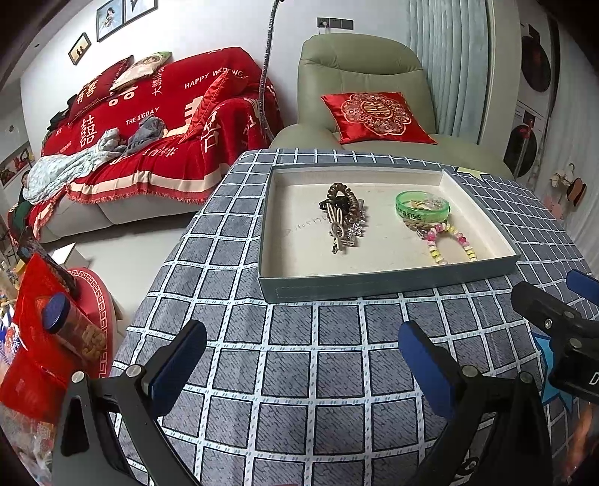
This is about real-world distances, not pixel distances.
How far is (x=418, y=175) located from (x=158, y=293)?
401mm

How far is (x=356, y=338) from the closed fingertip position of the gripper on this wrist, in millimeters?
66

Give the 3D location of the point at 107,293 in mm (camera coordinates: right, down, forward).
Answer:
(-522, 101, 450)

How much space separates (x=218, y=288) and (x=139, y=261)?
1.12 meters

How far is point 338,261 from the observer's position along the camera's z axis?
0.742ft

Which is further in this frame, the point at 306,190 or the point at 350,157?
the point at 350,157

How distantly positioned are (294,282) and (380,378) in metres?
0.10

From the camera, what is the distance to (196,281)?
219 mm

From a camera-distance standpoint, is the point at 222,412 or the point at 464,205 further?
the point at 464,205

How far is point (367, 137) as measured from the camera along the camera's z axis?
77.6 cm

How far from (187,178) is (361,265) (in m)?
0.90

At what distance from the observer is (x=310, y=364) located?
0.16m

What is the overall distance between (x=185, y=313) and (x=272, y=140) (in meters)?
0.79

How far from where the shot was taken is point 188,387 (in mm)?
144

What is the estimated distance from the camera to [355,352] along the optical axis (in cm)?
16.2

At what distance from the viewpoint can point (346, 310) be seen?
19.0 centimetres

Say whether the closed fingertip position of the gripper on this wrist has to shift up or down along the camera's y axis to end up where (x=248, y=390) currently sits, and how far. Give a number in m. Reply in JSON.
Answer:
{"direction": "down", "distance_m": 0.064}

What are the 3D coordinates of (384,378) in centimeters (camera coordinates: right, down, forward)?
(6.1, 9.0, 14.5)

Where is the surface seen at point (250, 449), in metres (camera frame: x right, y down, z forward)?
(-0.035, 0.131, 0.112)

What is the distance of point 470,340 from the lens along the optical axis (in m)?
0.15

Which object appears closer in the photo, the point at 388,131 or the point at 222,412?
the point at 222,412

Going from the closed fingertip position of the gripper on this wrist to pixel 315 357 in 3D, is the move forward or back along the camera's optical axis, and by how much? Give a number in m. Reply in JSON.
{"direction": "forward", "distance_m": 0.031}

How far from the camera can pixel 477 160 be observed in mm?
666

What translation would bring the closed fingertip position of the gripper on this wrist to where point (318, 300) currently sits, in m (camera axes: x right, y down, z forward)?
(0.015, 0.004, 0.068)

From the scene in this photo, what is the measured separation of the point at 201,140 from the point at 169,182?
0.25 meters

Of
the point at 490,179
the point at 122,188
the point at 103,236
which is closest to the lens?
the point at 490,179

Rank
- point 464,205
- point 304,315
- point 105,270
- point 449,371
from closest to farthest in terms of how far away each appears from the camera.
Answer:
point 449,371 < point 304,315 < point 464,205 < point 105,270
